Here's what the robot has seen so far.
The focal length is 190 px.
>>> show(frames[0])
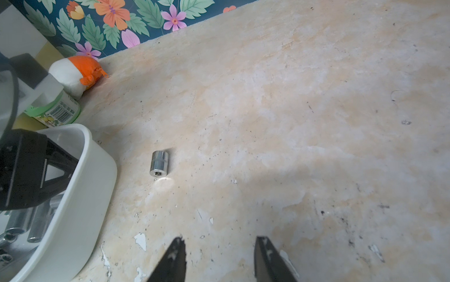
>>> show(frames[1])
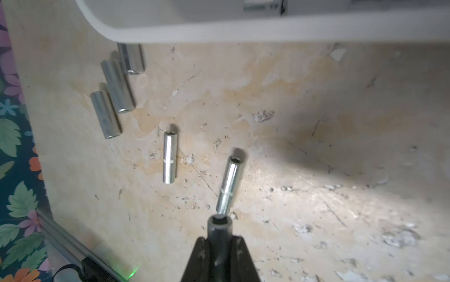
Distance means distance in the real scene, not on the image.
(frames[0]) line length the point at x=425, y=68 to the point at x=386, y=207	6.6 in
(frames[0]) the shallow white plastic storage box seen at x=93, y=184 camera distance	7.9 in
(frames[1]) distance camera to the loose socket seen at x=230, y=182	5.9 in
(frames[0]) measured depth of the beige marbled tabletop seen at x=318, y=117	9.0 in
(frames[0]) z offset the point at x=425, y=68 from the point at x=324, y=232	2.4 in
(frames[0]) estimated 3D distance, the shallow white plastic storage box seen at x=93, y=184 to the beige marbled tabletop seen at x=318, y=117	10.2 in
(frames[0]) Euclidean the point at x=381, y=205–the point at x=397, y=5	11.7 in
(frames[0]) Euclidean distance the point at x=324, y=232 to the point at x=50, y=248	9.1 in
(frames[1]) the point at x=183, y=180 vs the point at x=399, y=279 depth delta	2.4 in
